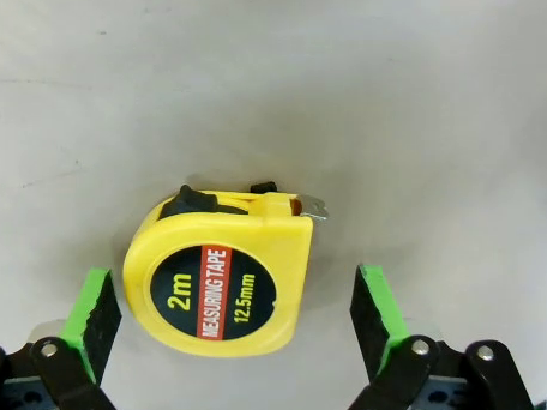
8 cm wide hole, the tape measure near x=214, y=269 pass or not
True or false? True
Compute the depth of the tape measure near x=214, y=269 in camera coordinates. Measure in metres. About 0.125 m from the camera.
